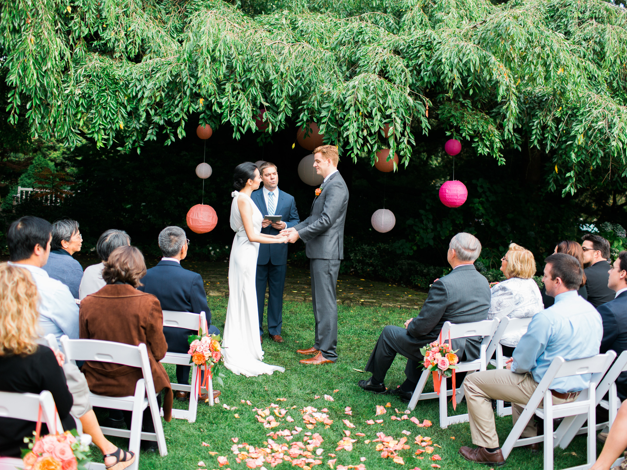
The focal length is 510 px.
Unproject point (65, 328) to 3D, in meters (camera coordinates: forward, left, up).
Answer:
(3.02, 1.46, -0.55)

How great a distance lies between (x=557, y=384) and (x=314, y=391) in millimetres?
1992

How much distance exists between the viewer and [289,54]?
6.60 m

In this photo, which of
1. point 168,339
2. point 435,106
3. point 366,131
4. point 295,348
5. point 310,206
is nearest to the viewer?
point 168,339

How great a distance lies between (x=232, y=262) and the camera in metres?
4.99

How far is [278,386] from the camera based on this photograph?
4.38m

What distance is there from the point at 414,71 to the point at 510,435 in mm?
5159

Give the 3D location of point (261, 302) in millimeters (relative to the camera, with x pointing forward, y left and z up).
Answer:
(5693, 581, -751)

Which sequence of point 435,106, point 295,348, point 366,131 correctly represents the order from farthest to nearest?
1. point 435,106
2. point 366,131
3. point 295,348

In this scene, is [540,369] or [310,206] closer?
[540,369]

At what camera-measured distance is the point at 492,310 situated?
4.18 m

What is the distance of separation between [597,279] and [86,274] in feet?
13.7

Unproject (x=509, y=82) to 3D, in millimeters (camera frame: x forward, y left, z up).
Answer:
(6700, -2601, 2029)

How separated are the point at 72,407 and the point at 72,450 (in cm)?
49

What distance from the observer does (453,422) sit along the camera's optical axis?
3.72 metres

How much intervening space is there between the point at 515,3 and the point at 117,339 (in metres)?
7.77

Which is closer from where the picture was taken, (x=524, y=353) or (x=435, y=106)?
(x=524, y=353)

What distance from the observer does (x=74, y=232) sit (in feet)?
13.0

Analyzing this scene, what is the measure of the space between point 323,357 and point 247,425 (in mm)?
1544

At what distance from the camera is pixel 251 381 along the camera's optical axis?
4.47 meters

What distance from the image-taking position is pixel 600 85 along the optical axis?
774 cm

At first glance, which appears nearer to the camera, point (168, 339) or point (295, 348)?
point (168, 339)

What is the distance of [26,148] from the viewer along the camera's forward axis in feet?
44.5
